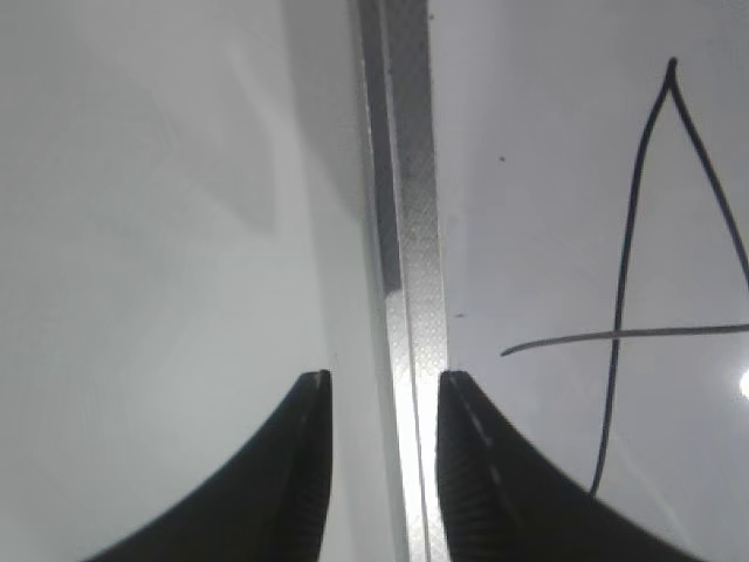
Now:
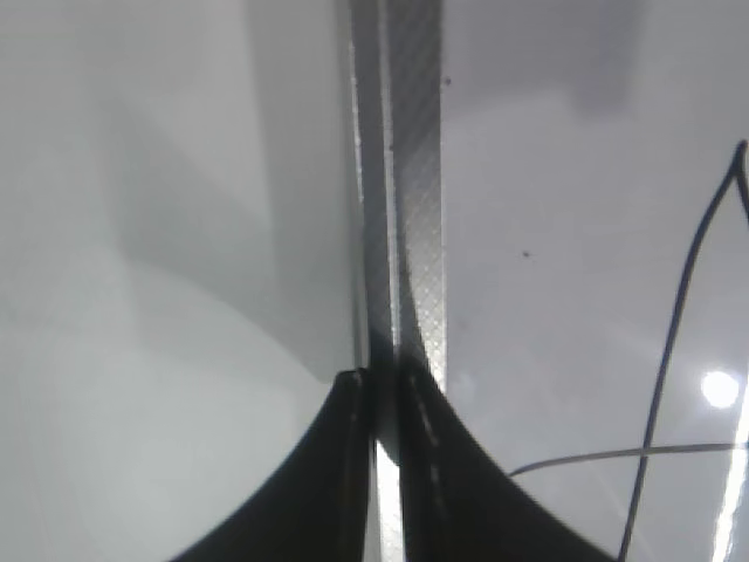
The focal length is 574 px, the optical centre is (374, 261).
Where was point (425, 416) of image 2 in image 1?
on the gripper
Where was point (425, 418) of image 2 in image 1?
on the gripper
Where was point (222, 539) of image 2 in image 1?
on the gripper
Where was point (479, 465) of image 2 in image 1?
on the gripper
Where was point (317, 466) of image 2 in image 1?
on the gripper
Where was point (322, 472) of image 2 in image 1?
on the gripper
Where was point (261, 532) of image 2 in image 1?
on the gripper
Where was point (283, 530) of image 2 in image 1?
on the gripper
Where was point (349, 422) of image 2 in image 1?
on the gripper
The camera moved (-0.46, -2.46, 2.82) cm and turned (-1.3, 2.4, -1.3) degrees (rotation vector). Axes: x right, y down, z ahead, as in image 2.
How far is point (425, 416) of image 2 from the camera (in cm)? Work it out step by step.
Same point in image 1: it moves with the camera, so can't triangulate
Depth ≈ 9.5 cm
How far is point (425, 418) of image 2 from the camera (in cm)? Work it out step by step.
Same point in image 1: it moves with the camera, so can't triangulate
Depth ≈ 9.4 cm
